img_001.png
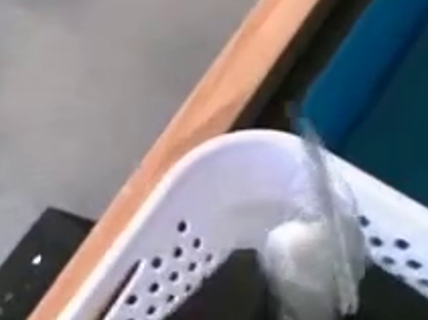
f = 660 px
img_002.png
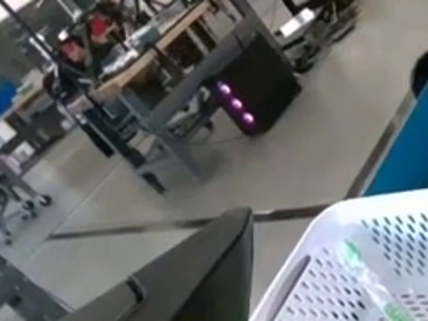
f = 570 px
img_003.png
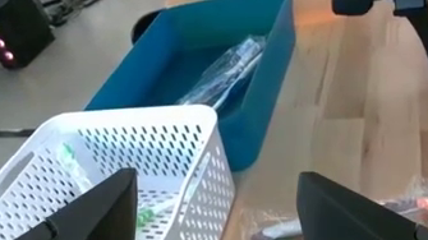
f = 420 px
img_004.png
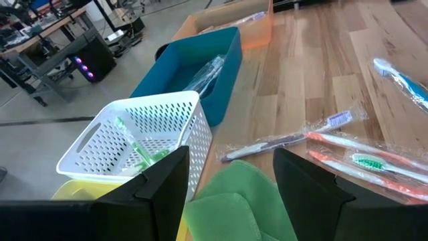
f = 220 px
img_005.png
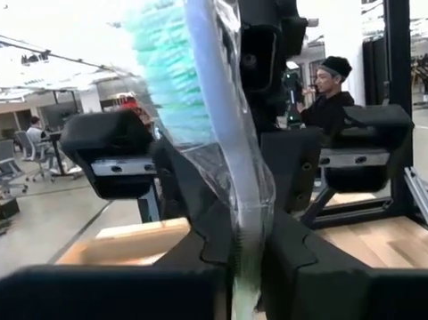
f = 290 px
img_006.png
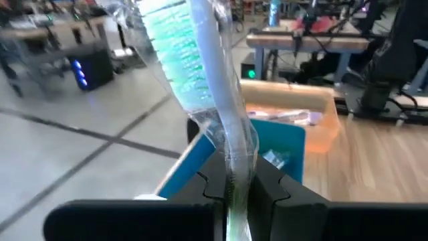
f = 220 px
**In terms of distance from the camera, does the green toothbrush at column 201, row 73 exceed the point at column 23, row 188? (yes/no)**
No.

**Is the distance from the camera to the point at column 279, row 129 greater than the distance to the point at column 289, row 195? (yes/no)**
Yes.

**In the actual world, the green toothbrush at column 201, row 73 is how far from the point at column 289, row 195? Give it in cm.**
Looks like 4.7 centimeters.

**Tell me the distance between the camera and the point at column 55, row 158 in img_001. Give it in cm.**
Its depth is about 117.3 centimeters.

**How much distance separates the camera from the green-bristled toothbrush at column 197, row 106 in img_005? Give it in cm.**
7.8 centimeters or so.

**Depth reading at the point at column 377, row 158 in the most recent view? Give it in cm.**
Roughly 43.5 centimeters from the viewpoint.

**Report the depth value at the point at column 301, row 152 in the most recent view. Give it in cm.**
The camera is 38.1 centimeters from the point at column 301, row 152 in the most recent view.

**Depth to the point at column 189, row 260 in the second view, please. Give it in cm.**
Roughly 8.3 centimeters.

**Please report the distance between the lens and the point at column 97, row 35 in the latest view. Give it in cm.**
Roughly 327.2 centimeters from the viewpoint.

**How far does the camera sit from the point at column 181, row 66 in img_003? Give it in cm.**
Roughly 57.3 centimeters.

